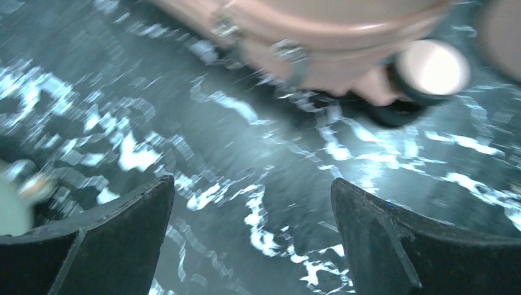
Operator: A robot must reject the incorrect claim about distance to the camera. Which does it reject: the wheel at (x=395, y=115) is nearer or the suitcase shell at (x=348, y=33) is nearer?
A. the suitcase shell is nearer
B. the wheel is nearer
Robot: B. the wheel is nearer
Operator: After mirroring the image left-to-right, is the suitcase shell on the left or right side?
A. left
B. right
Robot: A. left
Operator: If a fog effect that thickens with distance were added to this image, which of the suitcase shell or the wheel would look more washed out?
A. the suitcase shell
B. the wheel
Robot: B. the wheel
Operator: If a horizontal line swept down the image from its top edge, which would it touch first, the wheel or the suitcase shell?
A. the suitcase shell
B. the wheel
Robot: A. the suitcase shell
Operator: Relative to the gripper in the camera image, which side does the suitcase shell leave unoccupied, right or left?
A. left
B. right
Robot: A. left
